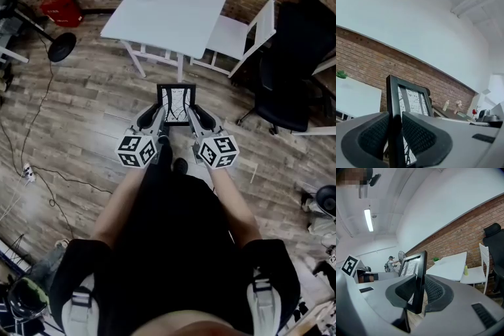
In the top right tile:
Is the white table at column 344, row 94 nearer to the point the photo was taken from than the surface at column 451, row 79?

Yes

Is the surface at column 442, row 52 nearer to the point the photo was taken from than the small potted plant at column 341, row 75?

No

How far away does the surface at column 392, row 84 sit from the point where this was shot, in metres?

0.127 metres

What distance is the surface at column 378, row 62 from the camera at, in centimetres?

108.6 centimetres

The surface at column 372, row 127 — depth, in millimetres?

72 millimetres

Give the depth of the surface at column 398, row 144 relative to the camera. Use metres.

0.104 metres

